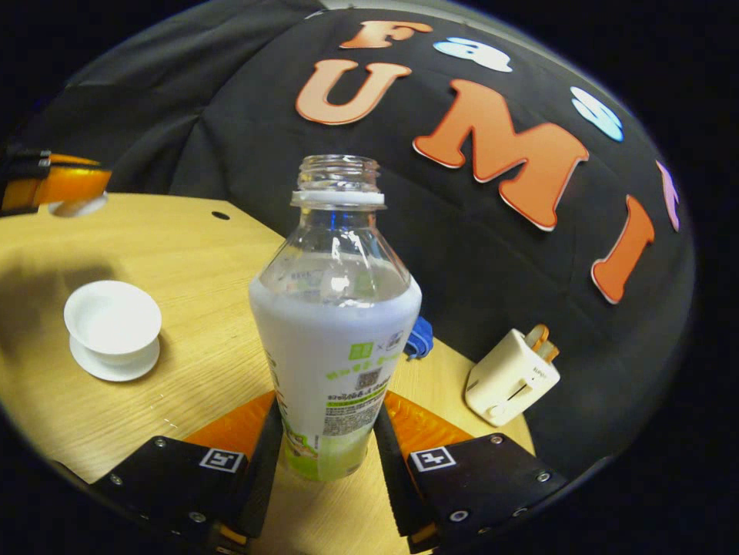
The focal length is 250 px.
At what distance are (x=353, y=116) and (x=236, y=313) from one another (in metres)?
0.532

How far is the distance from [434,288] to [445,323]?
9.6cm

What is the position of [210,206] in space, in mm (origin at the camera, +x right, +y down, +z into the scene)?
(-437, -233, 563)

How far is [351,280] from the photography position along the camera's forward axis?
6.3 centimetres

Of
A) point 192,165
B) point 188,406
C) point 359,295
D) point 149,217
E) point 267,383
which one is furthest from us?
point 192,165

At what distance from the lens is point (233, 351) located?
0.713ft

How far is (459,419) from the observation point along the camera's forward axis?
1.027ft

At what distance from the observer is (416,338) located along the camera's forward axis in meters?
0.414

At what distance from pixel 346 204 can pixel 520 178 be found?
1.669 feet

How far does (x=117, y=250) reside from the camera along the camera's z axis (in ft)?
0.701

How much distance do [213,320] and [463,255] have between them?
0.459m

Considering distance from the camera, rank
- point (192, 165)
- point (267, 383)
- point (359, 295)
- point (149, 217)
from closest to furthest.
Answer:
point (359, 295) → point (267, 383) → point (149, 217) → point (192, 165)

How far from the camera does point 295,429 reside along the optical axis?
0.085 m

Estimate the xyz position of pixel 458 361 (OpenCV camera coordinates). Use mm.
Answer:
(209, 209, 507)

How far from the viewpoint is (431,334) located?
51.1 centimetres

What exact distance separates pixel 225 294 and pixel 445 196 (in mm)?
445

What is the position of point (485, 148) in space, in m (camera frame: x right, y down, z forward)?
(0.255, -0.299, 0.405)

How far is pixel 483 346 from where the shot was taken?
521 millimetres

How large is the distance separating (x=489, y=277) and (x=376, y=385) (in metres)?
0.475

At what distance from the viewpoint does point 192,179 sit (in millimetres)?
566

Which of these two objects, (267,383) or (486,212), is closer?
(267,383)

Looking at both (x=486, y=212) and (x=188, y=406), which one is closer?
(x=188, y=406)

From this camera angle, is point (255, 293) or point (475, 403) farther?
point (475, 403)
